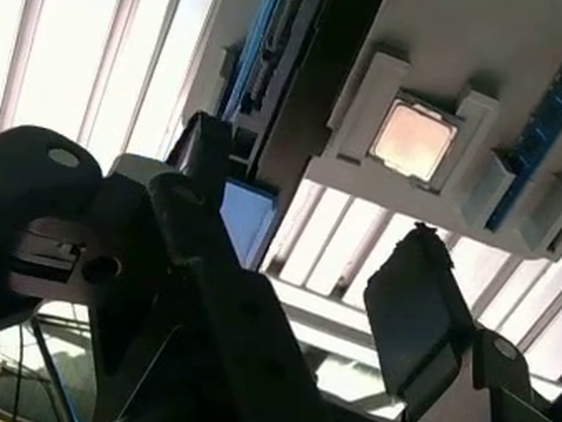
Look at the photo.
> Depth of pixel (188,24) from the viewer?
Around 310 millimetres.
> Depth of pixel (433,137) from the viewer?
Around 315 millimetres.
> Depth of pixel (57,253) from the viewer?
Around 102 millimetres.
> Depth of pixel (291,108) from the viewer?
Around 165 millimetres.
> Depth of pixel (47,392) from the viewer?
Around 1511 millimetres.
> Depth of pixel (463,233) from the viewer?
Around 354 millimetres.
